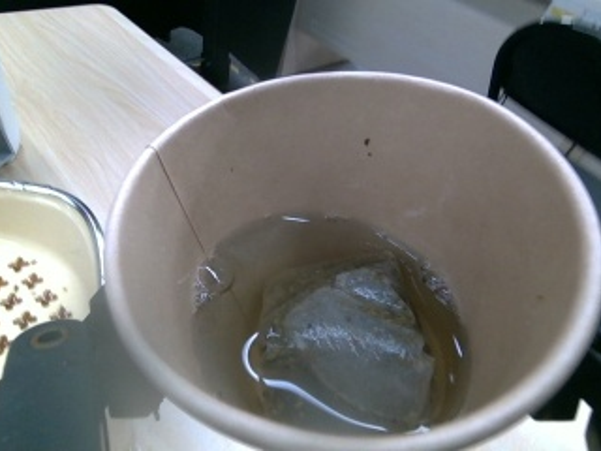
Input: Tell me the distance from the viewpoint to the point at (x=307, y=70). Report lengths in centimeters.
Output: 203.8cm
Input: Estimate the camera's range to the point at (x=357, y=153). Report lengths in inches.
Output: 5.1in
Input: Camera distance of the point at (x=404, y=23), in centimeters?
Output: 145.9cm
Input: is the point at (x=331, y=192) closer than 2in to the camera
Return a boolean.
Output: false
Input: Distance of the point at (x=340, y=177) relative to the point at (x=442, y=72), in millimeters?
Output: 1492mm
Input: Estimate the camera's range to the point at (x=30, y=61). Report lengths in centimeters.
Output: 46.2cm
